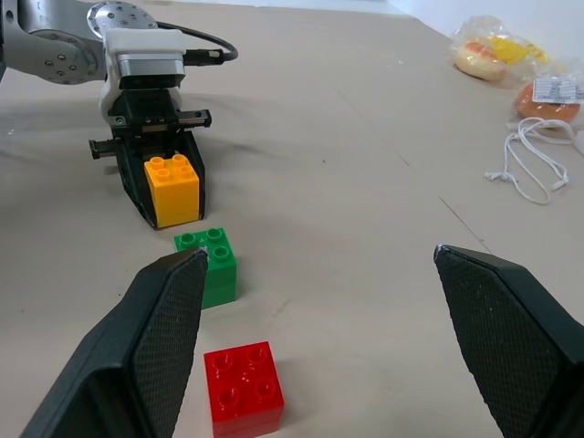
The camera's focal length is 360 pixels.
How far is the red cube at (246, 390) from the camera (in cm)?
15.7
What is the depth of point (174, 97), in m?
0.276
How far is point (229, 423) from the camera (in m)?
0.153
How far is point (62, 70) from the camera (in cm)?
28.6
